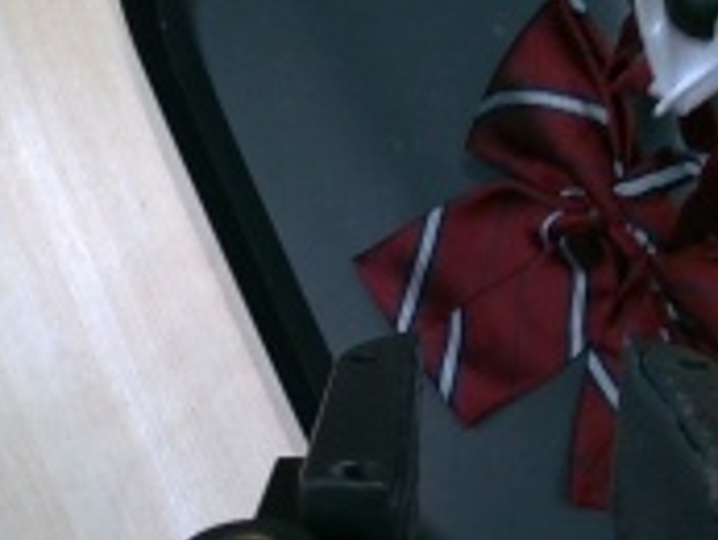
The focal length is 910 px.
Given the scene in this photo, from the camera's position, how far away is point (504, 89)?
0.257 metres

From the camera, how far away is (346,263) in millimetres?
287

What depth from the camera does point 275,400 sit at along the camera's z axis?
0.287 m

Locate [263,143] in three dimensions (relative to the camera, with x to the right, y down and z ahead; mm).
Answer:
(-30, -40, 297)

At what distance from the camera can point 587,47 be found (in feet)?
0.777

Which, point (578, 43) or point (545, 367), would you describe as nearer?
point (578, 43)

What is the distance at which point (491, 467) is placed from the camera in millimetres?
272

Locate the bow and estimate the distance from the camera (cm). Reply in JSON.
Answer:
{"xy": [591, 267], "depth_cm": 26.2}

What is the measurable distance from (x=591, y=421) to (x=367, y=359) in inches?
7.33

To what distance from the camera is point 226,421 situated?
289 mm

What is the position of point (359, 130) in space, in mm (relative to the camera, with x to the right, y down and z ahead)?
(1, -44, 292)

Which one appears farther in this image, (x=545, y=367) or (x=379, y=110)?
(x=379, y=110)

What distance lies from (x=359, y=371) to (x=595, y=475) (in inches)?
7.59

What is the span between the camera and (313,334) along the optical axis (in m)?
0.286

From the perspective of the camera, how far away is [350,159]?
291 millimetres

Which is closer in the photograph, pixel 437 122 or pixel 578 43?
pixel 578 43

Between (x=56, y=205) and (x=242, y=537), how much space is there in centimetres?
25.6

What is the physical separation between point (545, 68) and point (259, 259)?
4.21 inches
